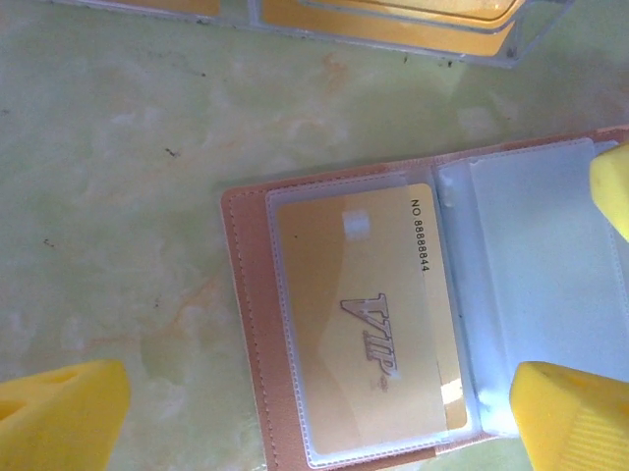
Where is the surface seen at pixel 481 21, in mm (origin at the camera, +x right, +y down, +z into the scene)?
(57, -73, 130)

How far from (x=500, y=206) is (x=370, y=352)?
0.068m

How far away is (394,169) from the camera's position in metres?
0.142

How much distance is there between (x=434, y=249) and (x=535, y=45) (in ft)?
0.291

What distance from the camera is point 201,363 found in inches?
5.34

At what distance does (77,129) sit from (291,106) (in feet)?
0.249

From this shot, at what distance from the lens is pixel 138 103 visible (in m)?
0.136

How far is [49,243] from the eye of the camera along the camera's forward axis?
0.133 meters

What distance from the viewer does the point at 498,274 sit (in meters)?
0.135

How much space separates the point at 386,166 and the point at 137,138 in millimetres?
90

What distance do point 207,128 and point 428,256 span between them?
9.1 cm

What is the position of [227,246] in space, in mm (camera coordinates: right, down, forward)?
(-31, 4, 137)

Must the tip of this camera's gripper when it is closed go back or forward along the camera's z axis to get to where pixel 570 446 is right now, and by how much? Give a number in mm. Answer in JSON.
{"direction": "back", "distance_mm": 21}

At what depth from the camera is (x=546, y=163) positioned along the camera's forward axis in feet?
0.430

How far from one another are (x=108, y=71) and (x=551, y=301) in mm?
175

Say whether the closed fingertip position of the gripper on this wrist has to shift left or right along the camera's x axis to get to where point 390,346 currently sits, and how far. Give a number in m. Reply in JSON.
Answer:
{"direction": "right", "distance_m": 0.025}

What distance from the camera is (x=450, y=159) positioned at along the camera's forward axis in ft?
0.469

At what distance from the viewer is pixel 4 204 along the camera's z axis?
0.435 ft

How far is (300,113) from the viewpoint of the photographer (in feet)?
0.459

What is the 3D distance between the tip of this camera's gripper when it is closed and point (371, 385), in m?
0.048

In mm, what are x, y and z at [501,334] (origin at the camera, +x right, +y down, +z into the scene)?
(65, 35, 134)

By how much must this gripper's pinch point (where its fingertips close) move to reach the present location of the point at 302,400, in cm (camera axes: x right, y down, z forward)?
(-0.5, 2.7, 3.7)
